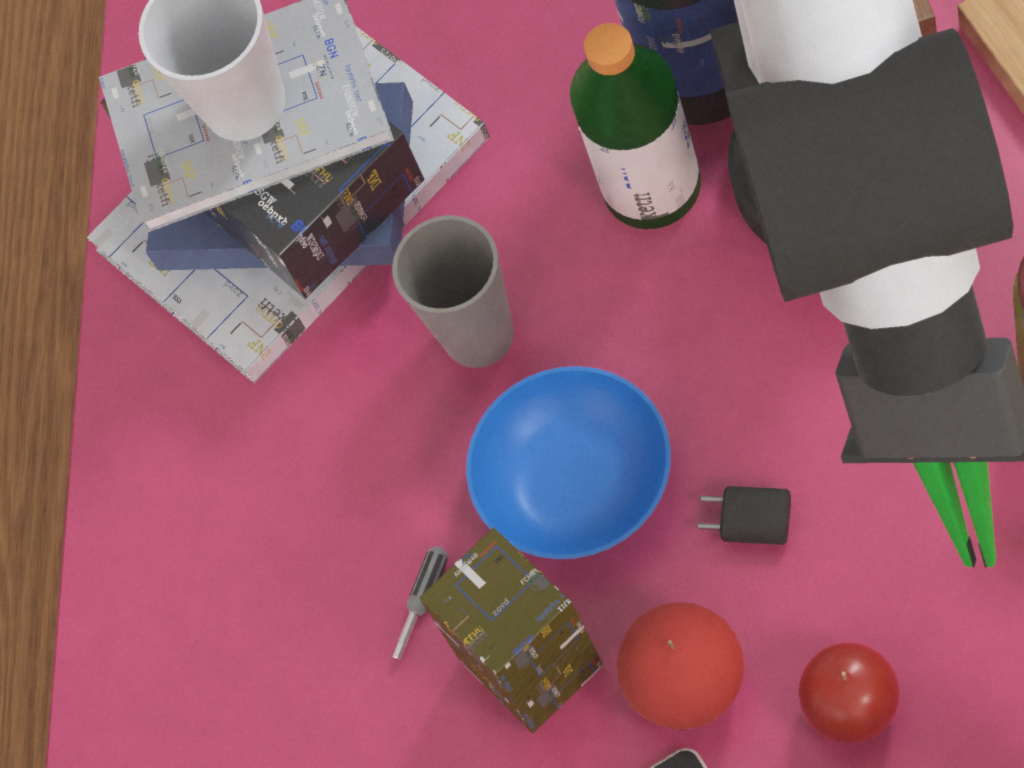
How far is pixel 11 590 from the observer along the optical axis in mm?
2717

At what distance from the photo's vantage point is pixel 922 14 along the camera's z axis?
1.987 m

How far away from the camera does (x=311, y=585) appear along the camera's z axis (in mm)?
1937

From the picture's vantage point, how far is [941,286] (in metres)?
1.437

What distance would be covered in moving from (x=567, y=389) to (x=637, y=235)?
0.130m

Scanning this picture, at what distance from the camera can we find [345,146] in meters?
1.908

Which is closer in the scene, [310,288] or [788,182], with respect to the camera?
[788,182]

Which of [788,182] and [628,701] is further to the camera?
[628,701]

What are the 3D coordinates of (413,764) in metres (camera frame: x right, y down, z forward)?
(-0.063, 0.243, 1.874)

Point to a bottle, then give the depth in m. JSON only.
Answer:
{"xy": [634, 130], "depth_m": 1.871}

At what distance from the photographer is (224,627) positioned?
1.936 metres

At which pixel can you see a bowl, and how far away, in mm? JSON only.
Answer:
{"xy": [568, 462], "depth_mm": 1933}

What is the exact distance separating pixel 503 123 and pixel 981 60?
33.1 centimetres

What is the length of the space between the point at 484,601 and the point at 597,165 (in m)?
0.326

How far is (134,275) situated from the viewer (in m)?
2.031

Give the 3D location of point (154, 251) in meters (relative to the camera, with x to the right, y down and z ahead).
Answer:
(-0.243, -0.090, 2.001)

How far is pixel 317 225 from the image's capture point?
6.279 ft

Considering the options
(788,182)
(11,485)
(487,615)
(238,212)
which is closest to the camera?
(788,182)

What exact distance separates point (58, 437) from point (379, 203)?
0.899 metres
